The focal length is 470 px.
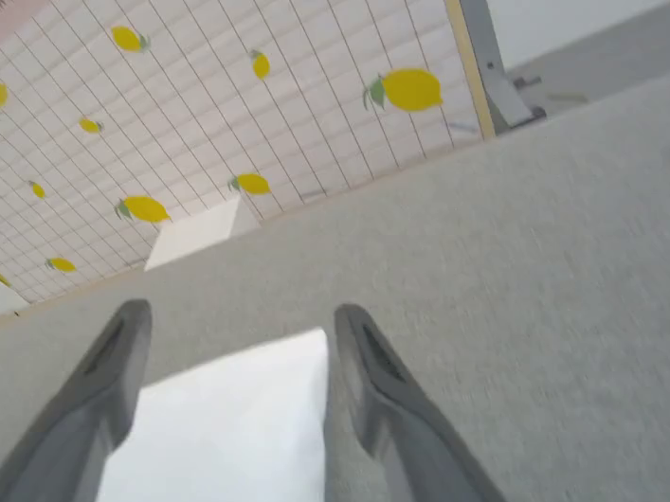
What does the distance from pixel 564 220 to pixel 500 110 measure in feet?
2.139

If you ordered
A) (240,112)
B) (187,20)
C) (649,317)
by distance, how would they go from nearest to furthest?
(649,317) < (187,20) < (240,112)

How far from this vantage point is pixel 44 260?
111.0 cm

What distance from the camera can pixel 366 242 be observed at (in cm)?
33.1

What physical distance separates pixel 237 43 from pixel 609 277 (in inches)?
27.48

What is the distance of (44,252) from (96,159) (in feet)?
1.196

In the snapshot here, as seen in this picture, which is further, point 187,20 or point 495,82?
point 495,82

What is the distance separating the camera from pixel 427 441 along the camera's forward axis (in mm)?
75

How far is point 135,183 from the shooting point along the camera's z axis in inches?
37.40

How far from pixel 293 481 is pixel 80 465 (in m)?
0.162

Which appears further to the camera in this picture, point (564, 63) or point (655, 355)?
point (564, 63)

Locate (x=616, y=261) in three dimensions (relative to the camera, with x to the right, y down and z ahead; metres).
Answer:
(0.124, 0.006, 0.241)

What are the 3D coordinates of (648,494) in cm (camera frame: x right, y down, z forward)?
(10.1, 8.0, 17.0)

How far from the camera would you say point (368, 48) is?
0.780 meters

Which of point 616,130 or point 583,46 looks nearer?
point 616,130

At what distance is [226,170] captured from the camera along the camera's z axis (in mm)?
932

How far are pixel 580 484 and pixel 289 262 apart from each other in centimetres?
22.0

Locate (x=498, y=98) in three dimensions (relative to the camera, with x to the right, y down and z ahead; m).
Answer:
(0.260, -0.247, 0.849)

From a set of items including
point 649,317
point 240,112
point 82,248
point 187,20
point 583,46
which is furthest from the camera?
point 82,248

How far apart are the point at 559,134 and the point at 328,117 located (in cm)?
56.5

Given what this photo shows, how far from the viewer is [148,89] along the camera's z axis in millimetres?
813

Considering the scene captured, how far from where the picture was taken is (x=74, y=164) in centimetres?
91.4

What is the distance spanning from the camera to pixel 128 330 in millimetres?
90
